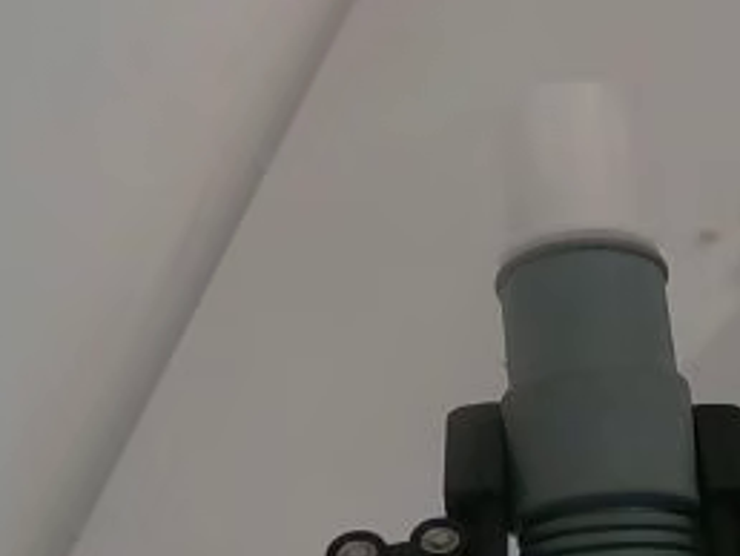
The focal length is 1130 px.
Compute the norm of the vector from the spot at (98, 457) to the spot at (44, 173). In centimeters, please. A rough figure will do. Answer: approx 9 centimeters
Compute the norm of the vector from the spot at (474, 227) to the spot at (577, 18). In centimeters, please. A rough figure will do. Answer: approx 10 centimeters
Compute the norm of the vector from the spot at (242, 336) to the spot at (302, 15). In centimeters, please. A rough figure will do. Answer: approx 17 centimeters
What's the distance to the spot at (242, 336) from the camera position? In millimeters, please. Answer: Maybe 360 millimeters.
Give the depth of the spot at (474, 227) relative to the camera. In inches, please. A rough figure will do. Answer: About 14 inches.
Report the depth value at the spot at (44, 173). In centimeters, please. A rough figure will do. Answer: About 37 centimeters.
